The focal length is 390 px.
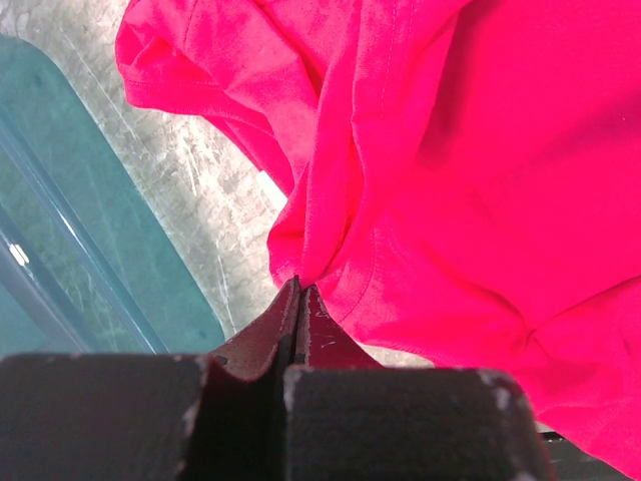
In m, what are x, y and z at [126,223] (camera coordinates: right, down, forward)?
(-0.158, -0.016, 0.320)

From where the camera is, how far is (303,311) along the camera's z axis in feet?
0.361

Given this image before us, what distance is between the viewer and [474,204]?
8.34 inches

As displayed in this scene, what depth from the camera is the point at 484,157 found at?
0.199 meters

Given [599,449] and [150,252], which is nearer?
[599,449]

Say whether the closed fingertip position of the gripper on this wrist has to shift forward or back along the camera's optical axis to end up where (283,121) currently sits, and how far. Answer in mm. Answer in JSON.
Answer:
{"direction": "forward", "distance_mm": 43}

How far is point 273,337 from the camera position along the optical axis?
0.297 ft

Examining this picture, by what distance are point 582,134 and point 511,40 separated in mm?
55

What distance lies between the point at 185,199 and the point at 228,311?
3.75 inches

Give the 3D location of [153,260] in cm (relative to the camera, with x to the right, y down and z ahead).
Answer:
(-13.8, 1.4, 32.5)

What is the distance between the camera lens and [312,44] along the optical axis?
18.5 centimetres

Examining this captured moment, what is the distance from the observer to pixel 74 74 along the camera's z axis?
0.281 m

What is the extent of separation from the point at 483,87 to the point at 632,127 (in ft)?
0.222

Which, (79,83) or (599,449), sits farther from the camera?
(79,83)

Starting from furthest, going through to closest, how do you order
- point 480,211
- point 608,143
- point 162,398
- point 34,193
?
point 34,193 → point 480,211 → point 608,143 → point 162,398

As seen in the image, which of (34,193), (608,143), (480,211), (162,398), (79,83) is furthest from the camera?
(34,193)

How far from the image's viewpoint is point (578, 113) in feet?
0.589

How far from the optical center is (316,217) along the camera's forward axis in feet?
0.490

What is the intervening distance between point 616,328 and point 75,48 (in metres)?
0.379

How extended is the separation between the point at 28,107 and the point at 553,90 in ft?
1.202

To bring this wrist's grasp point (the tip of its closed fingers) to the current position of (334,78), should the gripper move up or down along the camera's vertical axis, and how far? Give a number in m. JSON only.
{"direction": "up", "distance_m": 0.081}

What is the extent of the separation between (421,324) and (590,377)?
0.092 metres

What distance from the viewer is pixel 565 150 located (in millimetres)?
187

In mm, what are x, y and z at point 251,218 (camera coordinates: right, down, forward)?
(-47, -17, 276)

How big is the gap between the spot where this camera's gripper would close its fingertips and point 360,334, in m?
0.118

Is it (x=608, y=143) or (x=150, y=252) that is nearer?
(x=608, y=143)

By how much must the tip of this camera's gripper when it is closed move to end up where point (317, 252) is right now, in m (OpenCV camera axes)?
(0.006, -0.014, -0.001)
